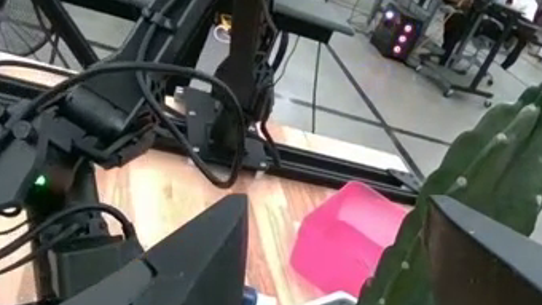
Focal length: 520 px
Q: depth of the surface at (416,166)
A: ~3.360 m.
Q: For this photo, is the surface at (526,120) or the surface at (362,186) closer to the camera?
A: The surface at (526,120).
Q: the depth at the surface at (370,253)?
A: ~0.756 m.
